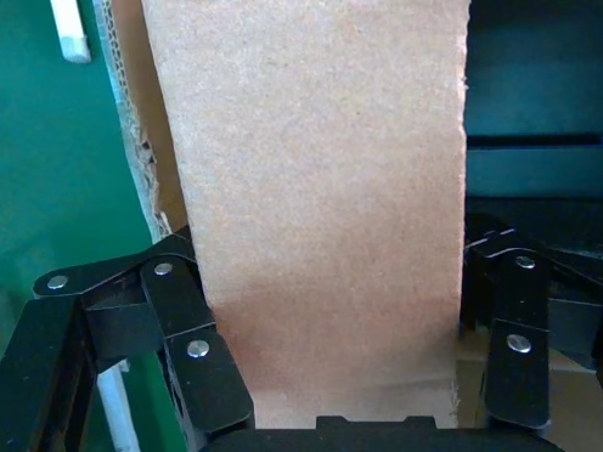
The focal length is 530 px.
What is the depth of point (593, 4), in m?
0.356
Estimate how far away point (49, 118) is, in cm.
133.8
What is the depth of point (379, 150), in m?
0.101
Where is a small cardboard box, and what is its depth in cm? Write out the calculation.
Position in the image: (322, 125)
Edges: (175, 154), (465, 154)
Apparent span = 465 − 175 = 290 px
Real span ≈ 5.6 cm
Distance = focal length × real span / apparent span = 530 × 5.6 / 290 = 10.2 cm
